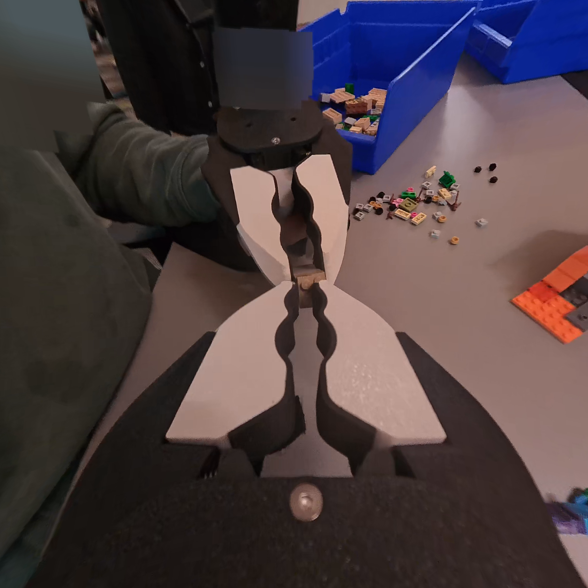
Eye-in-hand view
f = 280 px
Q: which one closer to camera, the point at (558, 85) or the point at (498, 378)?
A: point at (498, 378)
Q: the camera and the point at (215, 453) more than 4 cm apart?
A: yes
Q: Which is nearer to us in this shot, the point at (116, 547) or the point at (31, 299)?
A: point at (116, 547)
Q: Please tell me the depth of the point at (518, 379) as seen from the camera. Give it in cm. Leave out the unit.
A: 19.6
Q: How far back from the lens is the point at (390, 262)? Give it in cm. Leave out the unit.
A: 27.9
